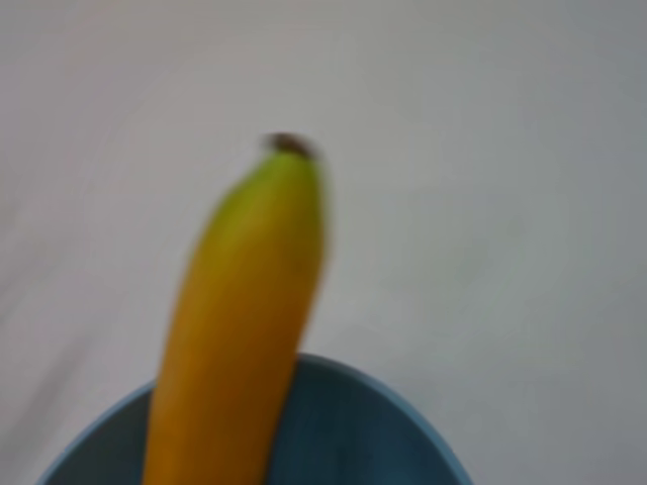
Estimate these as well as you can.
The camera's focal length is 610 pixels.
pixel (393, 91) camera distance: 387 millimetres
3D distance between pixel (393, 91) and pixel (522, 331): 189 millimetres
pixel (472, 40) z distance from camera: 400 millimetres
pixel (479, 153) or pixel (535, 424) farther away: Pixel (479, 153)
pixel (527, 43) distance from viewpoint: 383 millimetres
pixel (479, 153) / pixel (527, 43) distance: 98 millimetres
pixel (472, 40)–pixel (535, 424) distance: 260 millimetres
